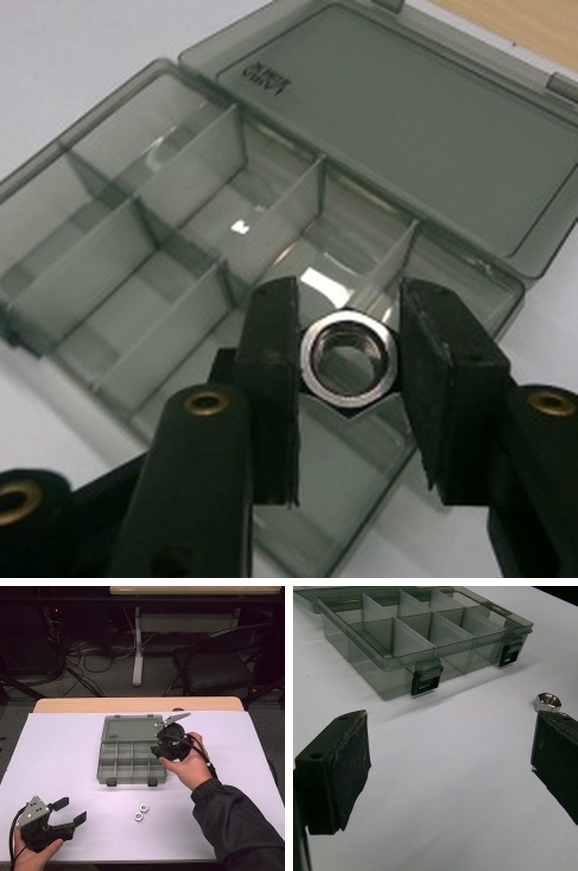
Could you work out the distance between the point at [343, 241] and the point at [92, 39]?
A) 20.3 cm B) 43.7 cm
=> A)
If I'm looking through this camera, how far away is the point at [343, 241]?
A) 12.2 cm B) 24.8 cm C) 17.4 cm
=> B)
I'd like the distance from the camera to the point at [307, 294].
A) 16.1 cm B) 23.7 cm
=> B)
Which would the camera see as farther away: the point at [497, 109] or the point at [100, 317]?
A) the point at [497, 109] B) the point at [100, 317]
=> A)
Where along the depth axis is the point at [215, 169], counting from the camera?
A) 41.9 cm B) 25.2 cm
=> B)
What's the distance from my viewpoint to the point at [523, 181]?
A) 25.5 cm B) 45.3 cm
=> A)
